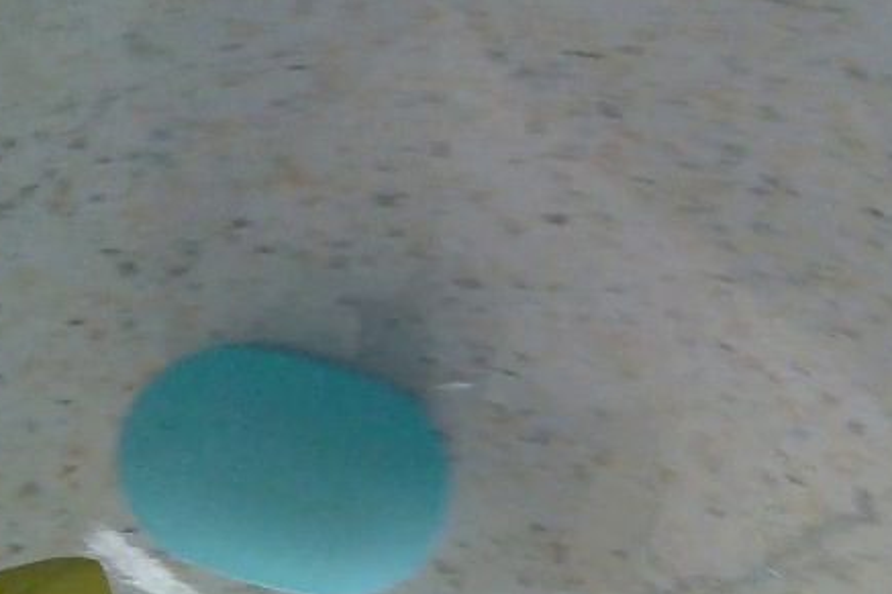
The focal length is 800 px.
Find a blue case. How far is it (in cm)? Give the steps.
Position in the image: (284, 470)
Edge pixels: (123, 424), (443, 515)
Size in the image = sqrt((443 - 123)^2 + (515 - 424)^2) = 333 px
True size ≈ 5.8 cm
Distance from the camera = focal length * true size / size in the image = 800 * 5.8 / 333 = 13.9 cm
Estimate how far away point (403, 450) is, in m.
0.14
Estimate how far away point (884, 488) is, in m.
0.17
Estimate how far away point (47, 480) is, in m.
0.16
